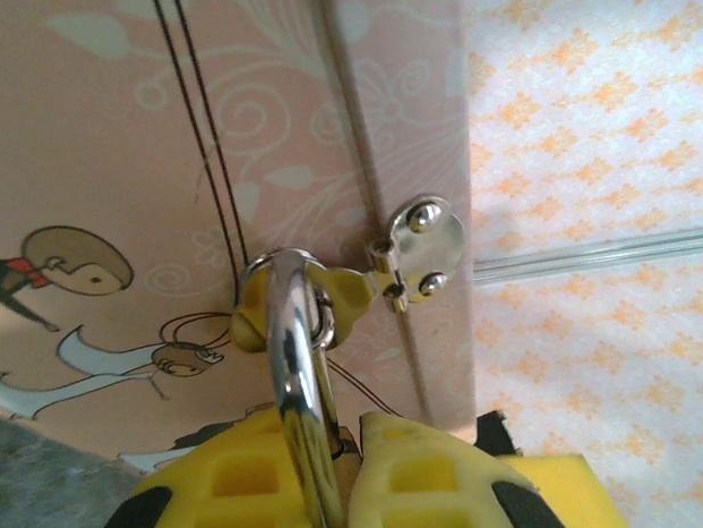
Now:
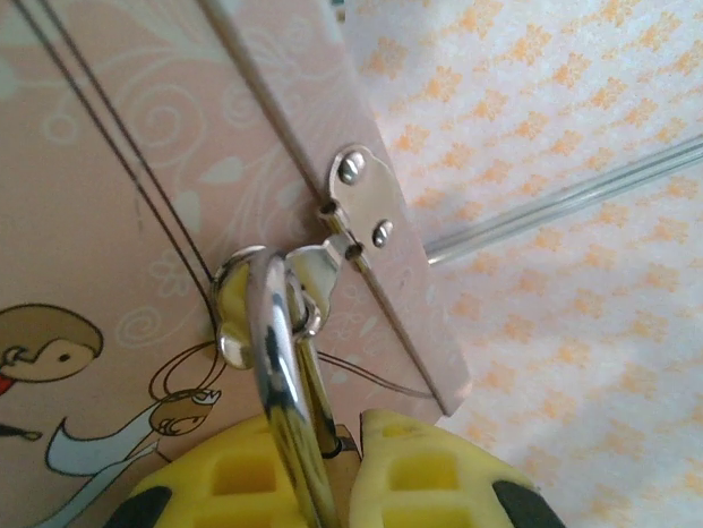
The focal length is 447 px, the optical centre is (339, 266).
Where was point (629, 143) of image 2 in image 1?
[684, 210]
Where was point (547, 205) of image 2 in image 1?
[587, 253]
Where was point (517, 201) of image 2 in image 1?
[559, 242]
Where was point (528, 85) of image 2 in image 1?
[600, 130]
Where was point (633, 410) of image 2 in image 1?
[632, 472]
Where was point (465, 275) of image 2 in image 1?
[491, 303]
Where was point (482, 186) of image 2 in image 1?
[529, 219]
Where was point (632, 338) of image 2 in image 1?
[645, 401]
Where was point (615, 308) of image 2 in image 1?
[634, 368]
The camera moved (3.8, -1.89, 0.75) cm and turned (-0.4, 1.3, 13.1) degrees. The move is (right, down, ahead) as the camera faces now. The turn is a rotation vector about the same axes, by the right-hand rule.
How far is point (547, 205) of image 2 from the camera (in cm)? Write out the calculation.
Same point in image 1: (587, 253)
Lens distortion: small
Without the rotation = (587, 253) rotated by (0.4, -1.3, -13.1) degrees = (565, 196)
Shift in x = 565 - 547 = 18 px
Pixels from centre = 565 - 339 = 226 px
Depth = (focal length * move right - pixels from centre * move ahead) / shift = (447 * 3.8 - 226 * 0.75) / 18 = (1698.6 - 169.5) / 18 = 1529.1 / 18 = 84.9 cm
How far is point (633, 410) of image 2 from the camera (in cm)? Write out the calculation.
Same point in image 1: (632, 472)
Lens distortion: small
Without the rotation = (632, 472) rotated by (0.4, -1.3, -13.1) degrees = (655, 396)
Shift in x = 655 - 633 = 22 px
Pixels from centre = 655 - 339 = 316 px
Depth = (focal length * move right - pixels from centre * move ahead) / shift = (447 * 3.8 - 316 * 0.75) / 22 = (1698.6 - 237) / 22 = 1461.6 / 22 = 66.4 cm
